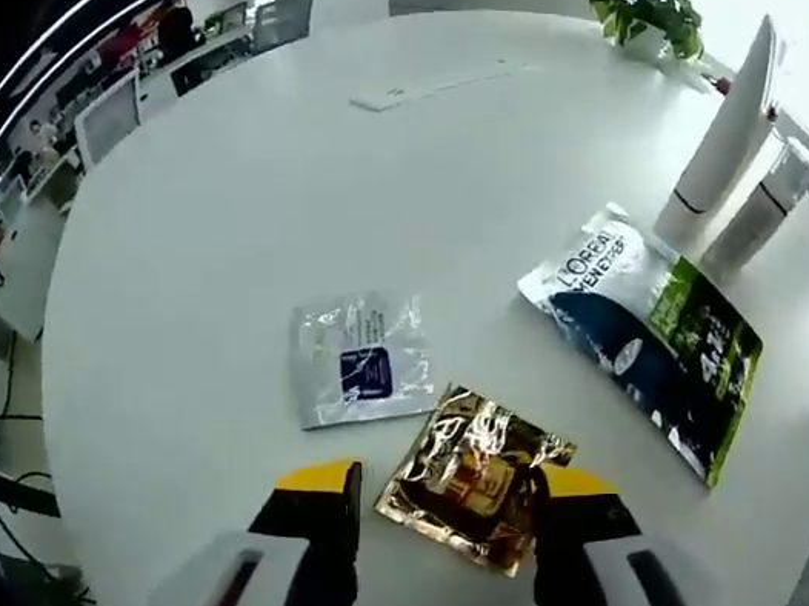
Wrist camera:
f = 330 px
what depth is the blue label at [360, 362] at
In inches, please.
Estimated at 5.6 in.
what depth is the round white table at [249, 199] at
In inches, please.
Estimated at 7.8 in.
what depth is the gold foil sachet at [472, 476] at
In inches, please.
Estimated at 4.7 in.
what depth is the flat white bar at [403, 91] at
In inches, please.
Estimated at 11.0 in.
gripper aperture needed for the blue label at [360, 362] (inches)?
0.9 in wide.
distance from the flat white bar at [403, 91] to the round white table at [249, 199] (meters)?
Just about 0.201 m.
